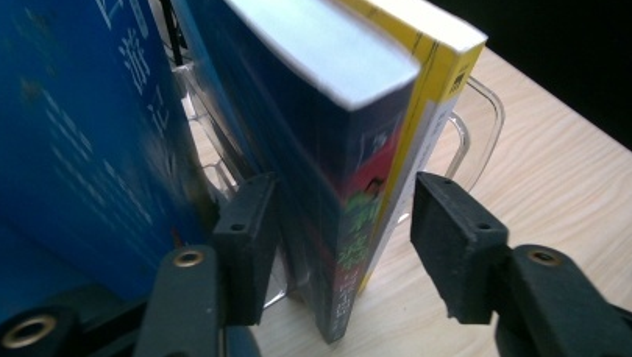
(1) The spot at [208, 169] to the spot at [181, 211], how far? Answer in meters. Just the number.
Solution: 0.164
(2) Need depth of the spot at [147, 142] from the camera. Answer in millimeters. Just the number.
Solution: 154
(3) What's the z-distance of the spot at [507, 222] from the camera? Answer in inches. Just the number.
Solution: 13.2
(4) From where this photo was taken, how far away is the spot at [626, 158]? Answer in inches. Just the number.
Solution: 15.8
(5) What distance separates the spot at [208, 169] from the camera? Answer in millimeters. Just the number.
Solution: 342
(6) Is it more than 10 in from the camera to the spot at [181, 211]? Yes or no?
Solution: no
